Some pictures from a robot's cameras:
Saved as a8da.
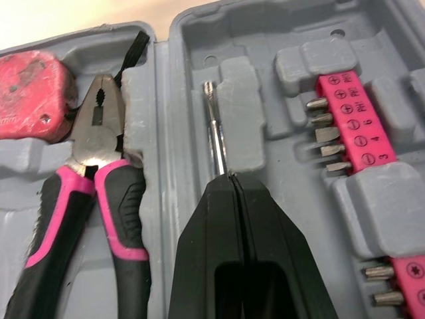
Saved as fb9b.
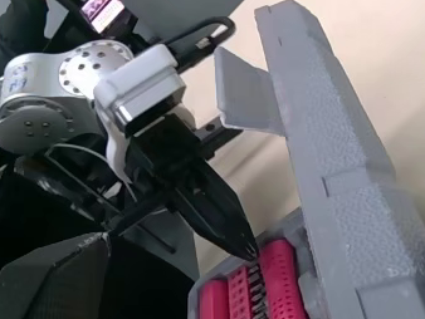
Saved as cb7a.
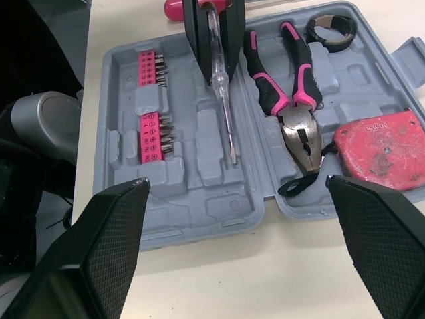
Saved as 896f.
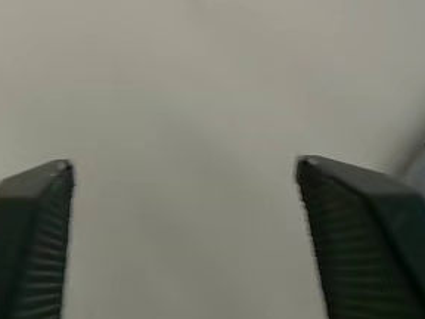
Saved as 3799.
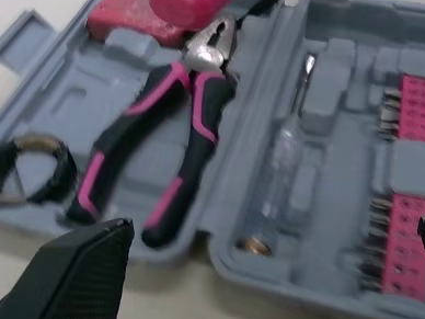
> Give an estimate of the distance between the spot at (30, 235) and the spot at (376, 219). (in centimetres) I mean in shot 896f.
My estimate is 4.2 centimeters.
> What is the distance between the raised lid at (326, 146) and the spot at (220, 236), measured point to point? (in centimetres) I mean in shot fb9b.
Around 14.6 centimeters, point to point.
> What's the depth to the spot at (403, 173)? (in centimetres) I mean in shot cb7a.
Approximately 16.7 centimeters.
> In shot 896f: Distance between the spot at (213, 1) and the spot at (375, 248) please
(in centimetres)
About 15.2 centimeters, straight-line.
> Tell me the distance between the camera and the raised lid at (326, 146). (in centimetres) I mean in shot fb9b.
Somewhere near 13.5 centimeters.
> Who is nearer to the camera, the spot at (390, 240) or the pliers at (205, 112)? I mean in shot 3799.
Pretty sure it's the spot at (390, 240).
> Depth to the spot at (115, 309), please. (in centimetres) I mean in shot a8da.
Depth: 9.9 centimeters.
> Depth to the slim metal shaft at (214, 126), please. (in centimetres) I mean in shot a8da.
It's about 11.6 centimeters away.
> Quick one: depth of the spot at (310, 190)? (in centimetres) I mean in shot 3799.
Maybe 18.8 centimeters.
